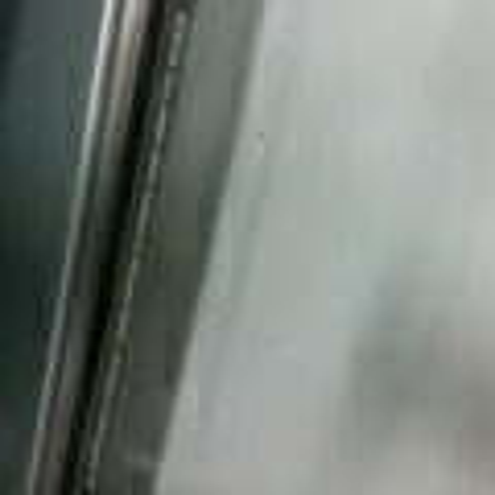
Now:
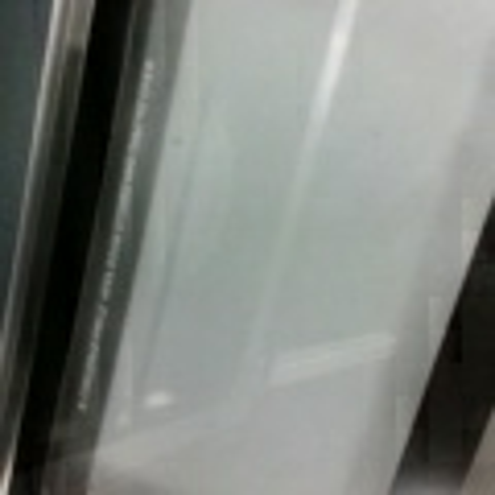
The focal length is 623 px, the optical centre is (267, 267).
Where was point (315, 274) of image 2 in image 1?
[442, 304]
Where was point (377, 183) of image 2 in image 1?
out of view
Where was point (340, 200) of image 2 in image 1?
[481, 209]
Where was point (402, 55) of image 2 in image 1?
out of view
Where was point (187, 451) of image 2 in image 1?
out of view
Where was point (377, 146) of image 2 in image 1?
out of view
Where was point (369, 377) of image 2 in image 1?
out of view
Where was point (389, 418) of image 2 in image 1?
out of view
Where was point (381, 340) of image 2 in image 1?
out of view
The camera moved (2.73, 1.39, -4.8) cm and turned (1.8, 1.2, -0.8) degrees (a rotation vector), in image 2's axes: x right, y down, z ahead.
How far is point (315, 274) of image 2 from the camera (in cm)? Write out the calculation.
Match in image 1: (442, 304)
Lens distortion: small
With the camera's turn undone = (442, 304) rotated by (-1.8, -1.2, 0.8) degrees = (428, 326)
Shift in x = 428 - 315 = 113 px
Pixels from centre = 428 - 267 = 161 px
Depth = (focal length · move right - pixels from centre · move ahead) / shift = (623 · 2.73 - 161 · (-4.8)) / 113 = (1700.79 - (-772.8)) / 113 = 2473.59 / 113 = 21.9 cm
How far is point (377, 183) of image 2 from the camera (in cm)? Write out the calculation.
Match in image 1: out of view, so can't triangulate
Estimated depth ≈ 20.4 cm
